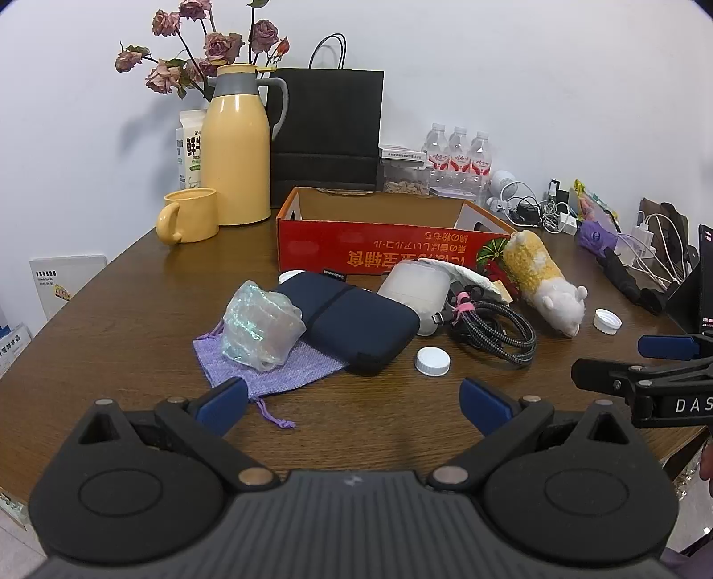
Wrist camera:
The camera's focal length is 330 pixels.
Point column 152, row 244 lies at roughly 50.1 centimetres from the camera.
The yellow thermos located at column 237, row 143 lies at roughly 52.2 centimetres from the camera.
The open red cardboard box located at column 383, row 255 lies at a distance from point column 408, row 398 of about 21.4 centimetres.
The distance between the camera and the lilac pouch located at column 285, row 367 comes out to 25.7 centimetres.
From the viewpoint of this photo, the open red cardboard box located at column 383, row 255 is 41.3 centimetres away.
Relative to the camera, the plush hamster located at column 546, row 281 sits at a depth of 34.0 centimetres.
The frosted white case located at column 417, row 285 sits 32.2 centimetres from the camera.
